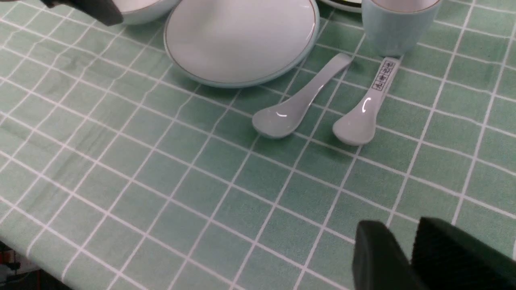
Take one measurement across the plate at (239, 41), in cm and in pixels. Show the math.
Physical size ≈ 17.3 cm
Opposite edges: (165, 43), (314, 43)
Size in the image = 314 − 165 = 149 px
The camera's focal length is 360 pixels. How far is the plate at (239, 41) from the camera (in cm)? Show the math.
Distance from the camera = focal length × physical size / size in the image = 360 × 17.3 / 149 = 41.8 cm
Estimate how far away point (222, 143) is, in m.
0.379
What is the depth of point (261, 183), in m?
0.352
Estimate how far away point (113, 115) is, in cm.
41.4
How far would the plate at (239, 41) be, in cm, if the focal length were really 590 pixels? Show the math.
Distance from the camera = focal length × physical size / size in the image = 590 × 17.3 / 149 = 68.5 cm
